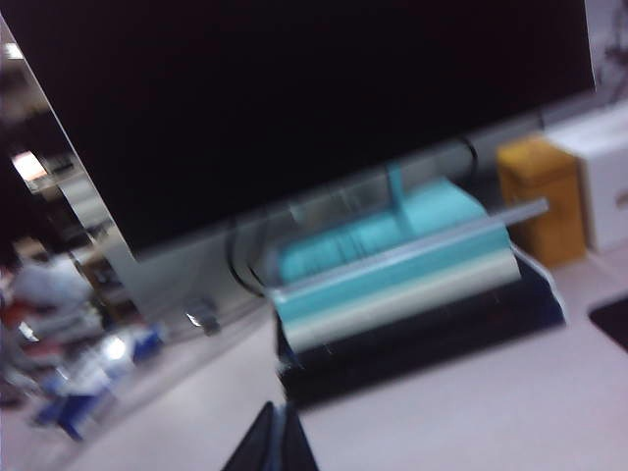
[request] distance point (591,328) and point (199,189)
[A] 64.9cm
[B] 41.0cm
[reply] B
[request] What's the distance from my viewpoint to point (591,328)?
[A] 10.5cm
[B] 43.4cm
[C] 21.3cm
[reply] B
[request] Is it the case that point (453,426) is closer to the camera than point (60,266)?
[A] No
[B] Yes
[reply] B
[request] What's the range from the camera to point (191,48)?
[A] 130.1cm
[B] 40.6cm
[C] 72.7cm
[D] 22.7cm
[reply] B
[request] depth from camera for point (431,450)
[A] 37.5cm
[B] 5.3cm
[C] 19.6cm
[D] 10.2cm
[reply] A
[request] Tell me how far into the scene point (199,189) sits, measured from the camera.
[A] 24.6cm
[B] 45.9cm
[C] 159.3cm
[D] 85.5cm
[reply] B
[request] What's the distance to point (390,289) from the camera position?
[A] 99.7cm
[B] 46.6cm
[C] 213.4cm
[D] 21.8cm
[reply] B
